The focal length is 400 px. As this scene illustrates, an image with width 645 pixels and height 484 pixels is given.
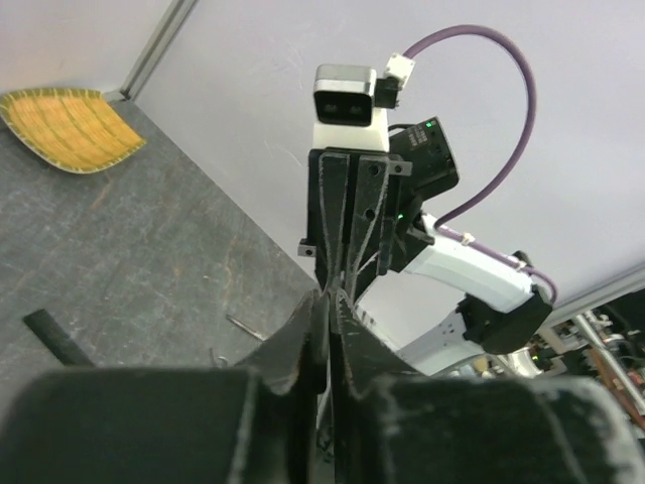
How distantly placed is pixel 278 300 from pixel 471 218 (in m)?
0.451

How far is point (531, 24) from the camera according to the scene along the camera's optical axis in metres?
0.666

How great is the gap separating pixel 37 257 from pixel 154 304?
170 mm

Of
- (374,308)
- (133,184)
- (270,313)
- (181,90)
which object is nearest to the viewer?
(133,184)

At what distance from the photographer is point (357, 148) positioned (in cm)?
30.5

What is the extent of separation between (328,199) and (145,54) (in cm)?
74.7

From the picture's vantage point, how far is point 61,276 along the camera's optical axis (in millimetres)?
547

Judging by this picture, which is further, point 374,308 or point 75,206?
point 374,308

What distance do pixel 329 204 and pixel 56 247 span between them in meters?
0.480

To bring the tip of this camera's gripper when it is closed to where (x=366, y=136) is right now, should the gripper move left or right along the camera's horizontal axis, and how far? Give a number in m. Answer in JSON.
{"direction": "right", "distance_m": 0.030}

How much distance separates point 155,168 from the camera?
0.793 metres

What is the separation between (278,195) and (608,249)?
72.2cm

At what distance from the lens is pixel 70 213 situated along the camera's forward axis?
0.607 metres

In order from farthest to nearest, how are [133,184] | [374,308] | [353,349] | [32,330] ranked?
[374,308], [133,184], [32,330], [353,349]

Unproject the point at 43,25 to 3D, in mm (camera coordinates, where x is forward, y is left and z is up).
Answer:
(556, 405, 309)

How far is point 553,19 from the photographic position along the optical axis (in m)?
0.656

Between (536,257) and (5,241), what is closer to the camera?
(5,241)

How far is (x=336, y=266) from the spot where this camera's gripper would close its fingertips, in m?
0.128

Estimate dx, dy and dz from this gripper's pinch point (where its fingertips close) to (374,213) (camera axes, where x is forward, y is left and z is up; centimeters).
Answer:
(13.9, -3.5, 4.0)

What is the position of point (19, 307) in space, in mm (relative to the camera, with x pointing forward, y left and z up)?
(491, 388, -80)

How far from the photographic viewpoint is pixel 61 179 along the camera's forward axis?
628 millimetres

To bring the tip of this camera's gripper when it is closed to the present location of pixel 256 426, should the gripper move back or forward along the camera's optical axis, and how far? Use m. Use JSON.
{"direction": "back", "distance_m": 0.113}

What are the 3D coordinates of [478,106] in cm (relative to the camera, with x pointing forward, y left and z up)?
(74.3, -28.3, 25.9)

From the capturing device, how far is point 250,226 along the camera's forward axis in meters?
0.910

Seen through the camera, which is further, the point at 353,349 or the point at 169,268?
the point at 169,268

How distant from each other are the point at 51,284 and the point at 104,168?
22.1 cm

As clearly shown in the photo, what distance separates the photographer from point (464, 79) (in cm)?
72.7
